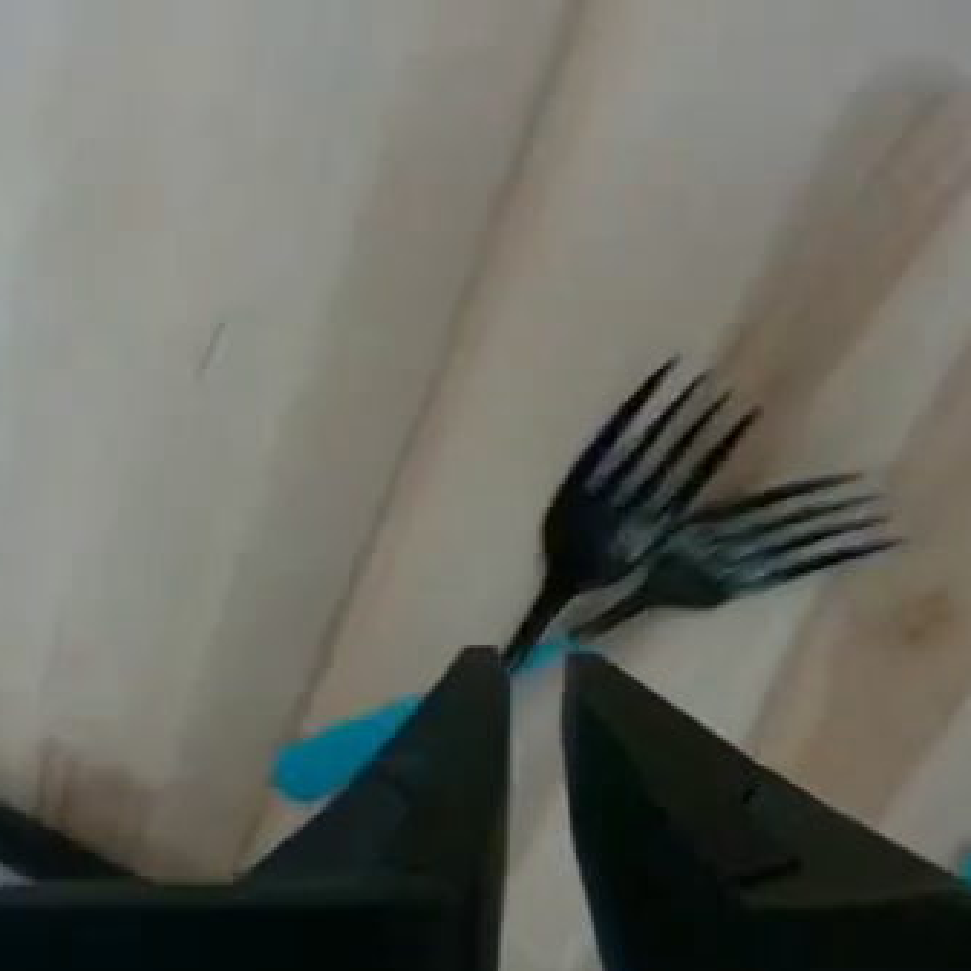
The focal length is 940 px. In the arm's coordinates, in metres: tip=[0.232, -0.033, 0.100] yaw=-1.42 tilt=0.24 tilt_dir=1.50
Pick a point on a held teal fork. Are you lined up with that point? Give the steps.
Held teal fork: pixel (594, 531)
Where the gripper would land: (610, 472)
Offset right in the picture: about -0.002 m
Offset up in the picture: about -0.015 m
Picture right, in the arm's axes = (cos(yaw), sin(yaw)) = (cos(-1.42), sin(-1.42)) = (0.150, -0.989)
Picture up, in the arm's axes = (-sin(yaw), cos(yaw)) = (0.989, 0.150)
Move = offset right * picture right + offset up * picture up = -0.002 * (0.150, -0.989) + (-0.015) * (0.989, 0.150) = (-0.015, 0.000) m
Target = tip + move = (0.232, -0.033) + (-0.015, 0.000) = (0.217, -0.033) m
Distance to move = sqrt((-0.015)^2 + 0.000^2) = 0.015 m
Lined up (within 0.02 m)? 0.015 < 0.02, so yes
